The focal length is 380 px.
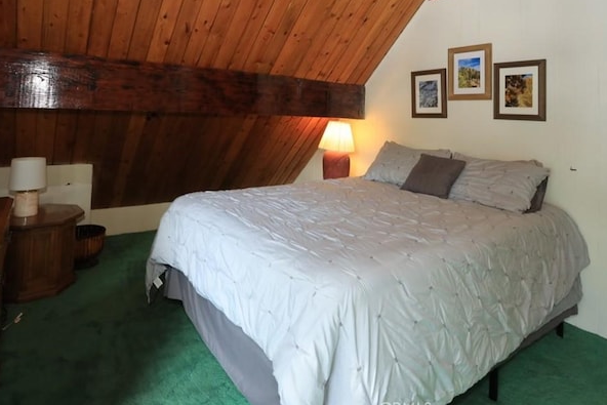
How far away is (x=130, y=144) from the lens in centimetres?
333

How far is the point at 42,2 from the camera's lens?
6.90 ft

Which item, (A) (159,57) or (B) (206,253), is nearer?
(B) (206,253)

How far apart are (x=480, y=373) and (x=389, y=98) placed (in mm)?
2691

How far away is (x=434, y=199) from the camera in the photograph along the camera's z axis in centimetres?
256

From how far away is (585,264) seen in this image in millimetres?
2354

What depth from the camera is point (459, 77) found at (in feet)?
9.86

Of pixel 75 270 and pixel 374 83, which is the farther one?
pixel 374 83

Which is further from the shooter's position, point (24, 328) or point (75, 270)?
point (75, 270)

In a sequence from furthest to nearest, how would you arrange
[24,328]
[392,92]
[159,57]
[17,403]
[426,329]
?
[392,92] → [159,57] → [24,328] → [17,403] → [426,329]

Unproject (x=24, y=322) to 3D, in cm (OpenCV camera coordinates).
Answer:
(-169, 72, 233)

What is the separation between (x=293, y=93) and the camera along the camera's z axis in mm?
3442

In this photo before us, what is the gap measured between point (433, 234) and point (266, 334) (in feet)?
2.95

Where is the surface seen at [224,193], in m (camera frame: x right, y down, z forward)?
(-0.54, -0.06, 2.62)

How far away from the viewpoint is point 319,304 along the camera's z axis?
1245 millimetres

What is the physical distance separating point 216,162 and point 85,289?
1716 mm

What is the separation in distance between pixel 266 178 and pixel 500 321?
3275 mm

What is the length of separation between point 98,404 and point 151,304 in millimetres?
947

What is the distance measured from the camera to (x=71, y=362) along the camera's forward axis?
1979 mm

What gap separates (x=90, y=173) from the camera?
11.3ft

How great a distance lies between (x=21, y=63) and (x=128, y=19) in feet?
2.27

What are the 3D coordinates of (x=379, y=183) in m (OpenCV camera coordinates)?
(0.63, -0.16, 3.15)

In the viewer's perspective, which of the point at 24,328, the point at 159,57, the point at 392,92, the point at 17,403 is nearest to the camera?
the point at 17,403
